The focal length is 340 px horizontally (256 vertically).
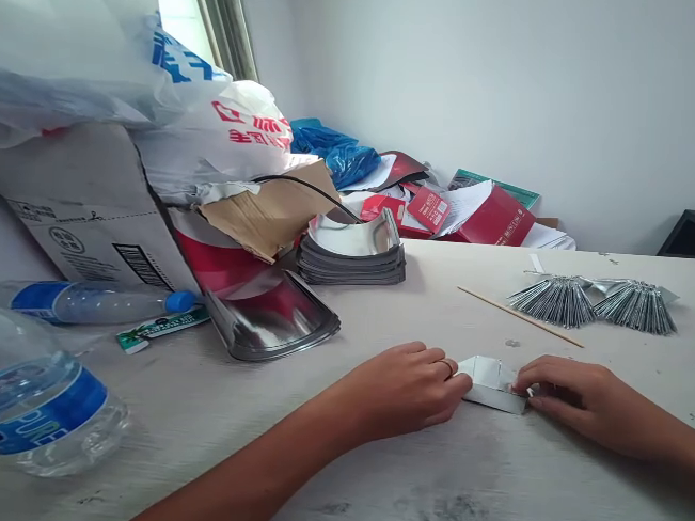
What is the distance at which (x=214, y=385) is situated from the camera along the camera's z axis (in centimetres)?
38.3

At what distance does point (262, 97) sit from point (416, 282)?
0.438m

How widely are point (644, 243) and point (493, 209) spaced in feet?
2.203

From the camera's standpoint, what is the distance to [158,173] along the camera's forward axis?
1.285ft

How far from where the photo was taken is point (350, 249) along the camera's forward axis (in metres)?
0.455

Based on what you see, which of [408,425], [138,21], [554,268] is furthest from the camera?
[554,268]

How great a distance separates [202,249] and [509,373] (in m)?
0.398

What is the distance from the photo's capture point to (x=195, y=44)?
0.779m

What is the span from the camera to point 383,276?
1.647 ft

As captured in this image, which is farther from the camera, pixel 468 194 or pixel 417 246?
pixel 468 194

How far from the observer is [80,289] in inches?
19.47

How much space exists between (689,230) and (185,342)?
4.740ft

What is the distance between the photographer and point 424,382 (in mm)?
276

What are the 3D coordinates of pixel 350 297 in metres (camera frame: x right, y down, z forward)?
(0.008, 0.068, 0.494)

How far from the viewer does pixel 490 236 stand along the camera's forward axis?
3.024ft

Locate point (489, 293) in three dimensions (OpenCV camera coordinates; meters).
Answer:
(0.204, 0.064, 0.465)

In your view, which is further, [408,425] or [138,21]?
[138,21]

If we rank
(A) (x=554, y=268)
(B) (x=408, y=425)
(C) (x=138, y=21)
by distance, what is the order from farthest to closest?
(A) (x=554, y=268) → (C) (x=138, y=21) → (B) (x=408, y=425)

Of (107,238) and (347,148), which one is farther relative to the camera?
(347,148)

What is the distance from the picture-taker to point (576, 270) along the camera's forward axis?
1.653 ft

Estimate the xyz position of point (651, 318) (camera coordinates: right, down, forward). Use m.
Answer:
(0.390, 0.104, 0.371)

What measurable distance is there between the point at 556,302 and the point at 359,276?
0.907 ft

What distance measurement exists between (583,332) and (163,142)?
1.842ft
